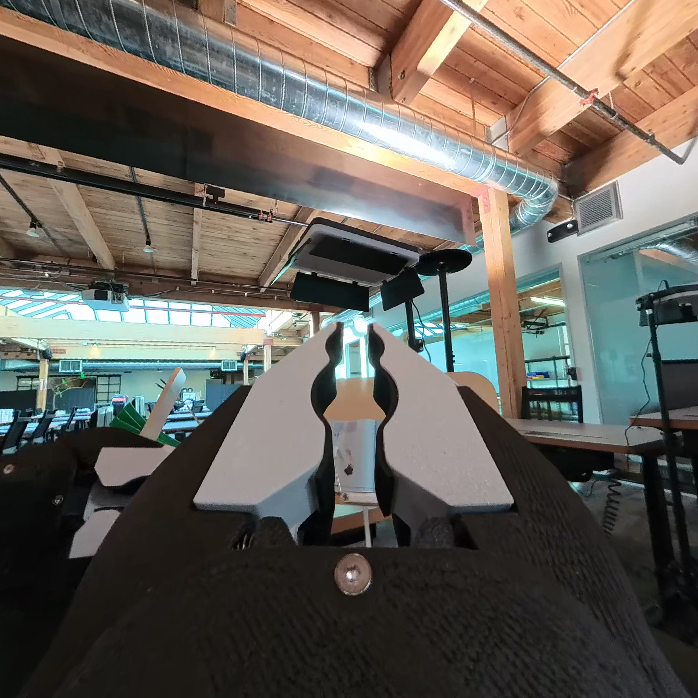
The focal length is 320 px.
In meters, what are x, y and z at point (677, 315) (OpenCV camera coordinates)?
(1.206, -0.120, 1.140)

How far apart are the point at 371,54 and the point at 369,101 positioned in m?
0.804

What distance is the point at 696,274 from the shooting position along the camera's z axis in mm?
2991

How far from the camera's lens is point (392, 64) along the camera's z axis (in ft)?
7.545

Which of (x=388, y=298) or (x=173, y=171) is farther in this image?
(x=173, y=171)

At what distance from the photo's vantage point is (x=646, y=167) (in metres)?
2.973

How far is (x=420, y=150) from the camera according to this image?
2160 millimetres

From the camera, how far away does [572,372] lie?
3536mm

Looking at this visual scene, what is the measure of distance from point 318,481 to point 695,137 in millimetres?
4356

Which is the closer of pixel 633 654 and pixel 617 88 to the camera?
pixel 633 654

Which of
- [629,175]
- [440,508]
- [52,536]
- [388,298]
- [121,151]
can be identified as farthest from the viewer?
[629,175]

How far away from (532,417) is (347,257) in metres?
2.492

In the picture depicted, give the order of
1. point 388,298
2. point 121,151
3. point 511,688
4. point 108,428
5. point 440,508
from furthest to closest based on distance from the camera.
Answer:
1. point 121,151
2. point 388,298
3. point 108,428
4. point 440,508
5. point 511,688

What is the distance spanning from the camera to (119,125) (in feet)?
6.037

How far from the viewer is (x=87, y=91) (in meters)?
1.838

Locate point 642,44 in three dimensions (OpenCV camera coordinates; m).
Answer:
(1.865, -1.925, 2.005)

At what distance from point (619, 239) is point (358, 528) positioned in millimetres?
3934

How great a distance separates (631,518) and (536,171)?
2.775 meters

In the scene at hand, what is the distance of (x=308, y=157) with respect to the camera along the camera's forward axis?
2358mm

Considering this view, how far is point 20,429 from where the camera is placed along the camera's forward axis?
11.684ft

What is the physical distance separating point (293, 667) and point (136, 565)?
33 mm

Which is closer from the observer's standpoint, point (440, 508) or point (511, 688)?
point (511, 688)

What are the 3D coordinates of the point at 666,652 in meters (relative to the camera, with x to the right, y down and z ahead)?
(0.347, 0.332, 0.335)
